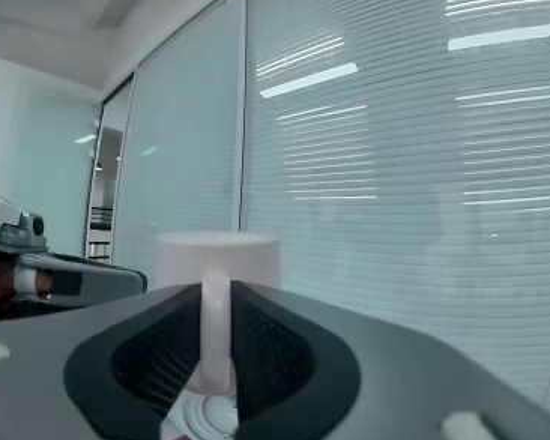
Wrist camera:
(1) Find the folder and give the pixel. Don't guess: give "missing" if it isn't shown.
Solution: missing
(2) Which lies at the greater depth: the spot at pixel 260,56 or the spot at pixel 211,305? Reply in plain English.
Solution: The spot at pixel 260,56 is the farther one.
(3) Find the cup and give the pixel. Don't guess: give "missing" if it isn't shown.
Solution: 217,254
